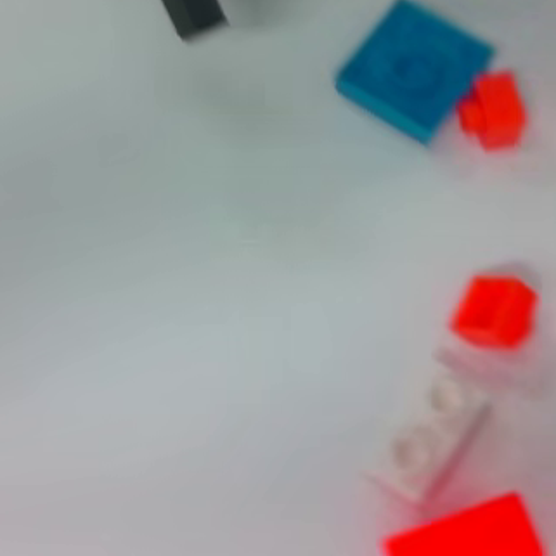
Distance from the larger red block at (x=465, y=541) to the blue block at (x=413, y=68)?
12.1 centimetres
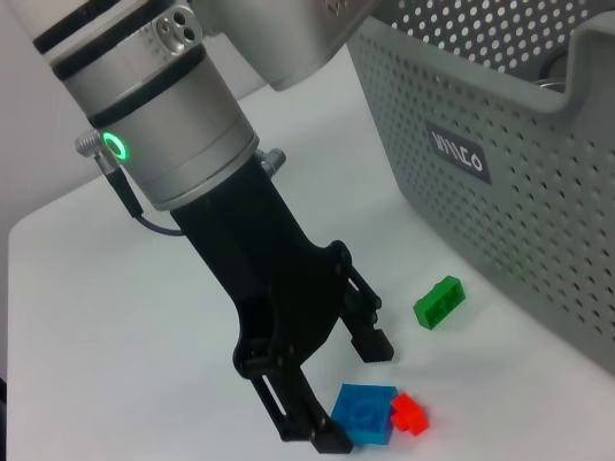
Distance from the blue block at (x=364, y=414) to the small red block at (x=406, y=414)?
2.3 centimetres
